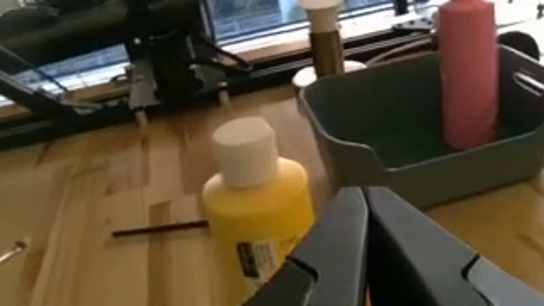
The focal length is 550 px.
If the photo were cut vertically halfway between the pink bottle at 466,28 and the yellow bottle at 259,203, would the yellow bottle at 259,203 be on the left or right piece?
Left.
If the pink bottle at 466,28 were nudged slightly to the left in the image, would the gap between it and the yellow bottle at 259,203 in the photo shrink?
Yes.
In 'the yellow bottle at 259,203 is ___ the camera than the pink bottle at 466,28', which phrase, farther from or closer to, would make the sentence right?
Closer to.
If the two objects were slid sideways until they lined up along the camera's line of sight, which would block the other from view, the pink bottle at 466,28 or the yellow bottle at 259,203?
The yellow bottle.
